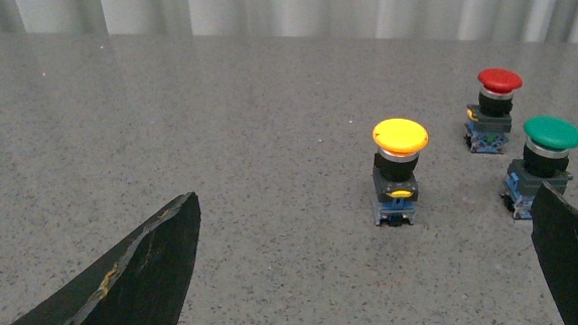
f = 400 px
Quick one, camera's view: which side of the red-capped button @ (499, 80) is closer to the gripper, left or right?
=> left
Held up as a printed transparency and seen from its printed side, which side of the yellow button @ (399, 136) would the green-capped button @ (551, 132) be on, left or right?
=> right
If you convert top-origin pixel y to y-up coordinates using y' = height - y, which has the larger y', the yellow button @ (399, 136) or the red-capped button @ (499, 80)?
=> the red-capped button
If I push the yellow button @ (399, 136) from its left side, will it move away from the centre or toward the centre of the photo?
=> away from the centre
Tearing strips off a print of this image starting at its top, which of the green-capped button @ (551, 132) or the red-capped button @ (499, 80) is torn away first?
=> the red-capped button
Moving the green-capped button @ (551, 132) which way, left or right, would make it more off-centre in the picture?
=> right
